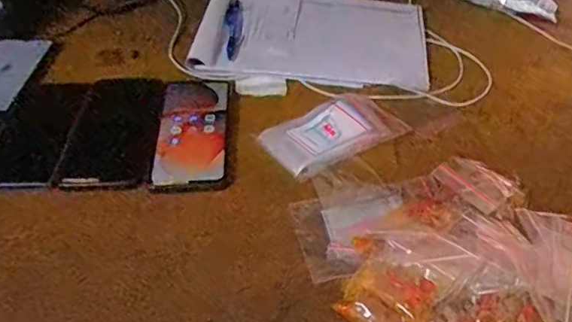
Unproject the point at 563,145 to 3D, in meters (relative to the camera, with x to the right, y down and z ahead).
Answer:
(0.329, -0.019, 0.596)

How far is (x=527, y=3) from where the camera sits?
0.788m

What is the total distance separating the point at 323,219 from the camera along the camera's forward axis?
0.519 m

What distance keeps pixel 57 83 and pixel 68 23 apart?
13.8 centimetres

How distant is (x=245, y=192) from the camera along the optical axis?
1.803 ft

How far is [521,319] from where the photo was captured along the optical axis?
423 millimetres

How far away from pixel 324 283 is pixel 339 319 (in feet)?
0.120

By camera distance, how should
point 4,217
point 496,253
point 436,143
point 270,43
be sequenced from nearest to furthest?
point 496,253, point 4,217, point 436,143, point 270,43

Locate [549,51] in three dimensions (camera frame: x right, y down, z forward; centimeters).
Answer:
(37.8, -15.8, 73.0)

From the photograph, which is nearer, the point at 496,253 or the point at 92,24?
the point at 496,253

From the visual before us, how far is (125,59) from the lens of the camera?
0.769 m

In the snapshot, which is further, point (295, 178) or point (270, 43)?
point (270, 43)

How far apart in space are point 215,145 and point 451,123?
275mm

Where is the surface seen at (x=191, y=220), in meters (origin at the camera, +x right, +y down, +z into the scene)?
(-0.092, 0.060, 0.550)

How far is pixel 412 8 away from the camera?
812 millimetres

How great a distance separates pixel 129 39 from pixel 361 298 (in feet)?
1.756

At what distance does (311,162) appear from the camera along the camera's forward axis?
55.9 cm

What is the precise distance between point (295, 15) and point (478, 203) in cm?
40.7

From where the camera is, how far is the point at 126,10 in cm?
80.8

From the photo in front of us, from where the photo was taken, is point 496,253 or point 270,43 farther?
point 270,43

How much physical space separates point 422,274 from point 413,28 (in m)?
0.446

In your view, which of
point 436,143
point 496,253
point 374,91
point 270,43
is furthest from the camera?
point 270,43

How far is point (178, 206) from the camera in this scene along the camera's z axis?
1.799 ft
